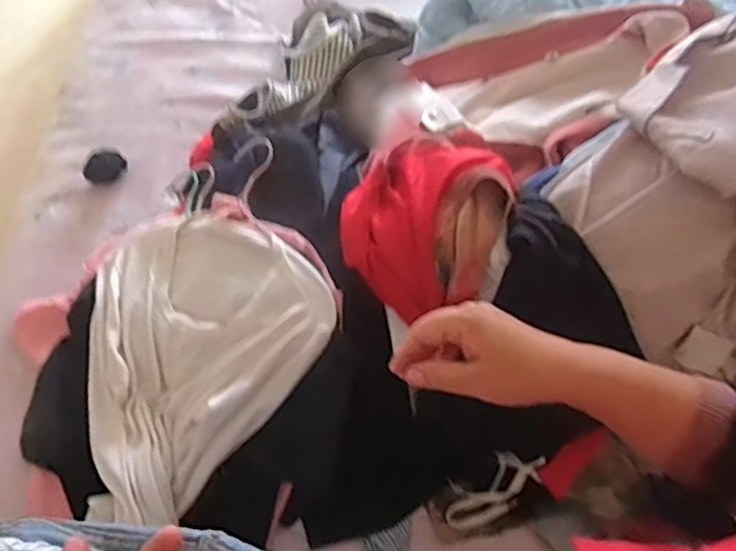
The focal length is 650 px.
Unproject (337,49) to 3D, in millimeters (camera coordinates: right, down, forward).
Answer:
(-59, -423, 1194)

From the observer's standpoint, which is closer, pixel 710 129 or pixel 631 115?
pixel 710 129

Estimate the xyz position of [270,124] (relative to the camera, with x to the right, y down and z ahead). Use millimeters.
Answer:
(-170, -258, 1092)

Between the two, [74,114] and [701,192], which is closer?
[701,192]

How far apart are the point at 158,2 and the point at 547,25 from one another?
2.588ft

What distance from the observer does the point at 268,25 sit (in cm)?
126.3

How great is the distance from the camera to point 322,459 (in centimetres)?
90.5

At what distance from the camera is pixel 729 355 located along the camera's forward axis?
824mm

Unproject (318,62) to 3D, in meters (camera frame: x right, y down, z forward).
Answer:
(-0.095, -0.402, 1.202)

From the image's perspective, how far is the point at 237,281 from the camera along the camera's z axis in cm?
87.5

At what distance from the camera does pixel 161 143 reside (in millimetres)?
1151

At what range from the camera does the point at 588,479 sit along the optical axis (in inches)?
32.43

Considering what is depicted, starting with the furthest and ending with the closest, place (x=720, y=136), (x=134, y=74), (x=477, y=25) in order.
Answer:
(x=134, y=74)
(x=477, y=25)
(x=720, y=136)

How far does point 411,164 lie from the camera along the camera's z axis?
2.720 feet

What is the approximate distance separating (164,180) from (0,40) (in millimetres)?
1068

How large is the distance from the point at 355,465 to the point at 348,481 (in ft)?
0.08

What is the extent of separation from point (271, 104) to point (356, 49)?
8.26 inches

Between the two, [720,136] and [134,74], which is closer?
[720,136]

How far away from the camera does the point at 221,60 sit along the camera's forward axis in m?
1.22

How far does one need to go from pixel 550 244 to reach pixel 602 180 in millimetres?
123

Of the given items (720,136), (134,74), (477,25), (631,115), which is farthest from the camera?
(134,74)

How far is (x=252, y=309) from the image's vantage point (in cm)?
85.5

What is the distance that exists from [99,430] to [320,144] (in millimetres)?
551
